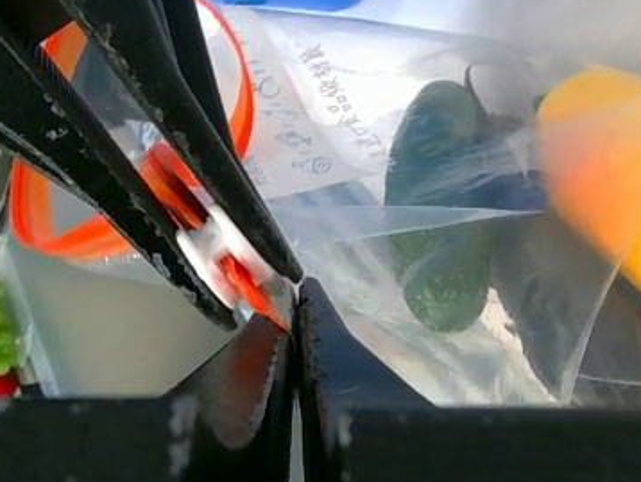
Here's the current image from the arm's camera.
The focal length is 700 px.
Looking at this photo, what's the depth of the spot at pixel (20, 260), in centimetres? In this image, the depth of the spot at pixel (20, 260) is roughly 89.5 centimetres.
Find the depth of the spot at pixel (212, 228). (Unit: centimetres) The spot at pixel (212, 228) appears at a camera distance of 13.5 centimetres.
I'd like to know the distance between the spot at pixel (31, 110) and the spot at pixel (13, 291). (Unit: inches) The spot at pixel (31, 110) and the spot at pixel (13, 291) sit about 34.2 inches from each other.
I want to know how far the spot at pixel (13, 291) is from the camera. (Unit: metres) Looking through the camera, the spot at pixel (13, 291) is about 0.902 metres away.
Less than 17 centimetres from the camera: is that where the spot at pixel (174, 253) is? Yes.
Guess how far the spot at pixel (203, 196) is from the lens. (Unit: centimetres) The z-distance from the camera to the spot at pixel (203, 196) is 13.6 centimetres.
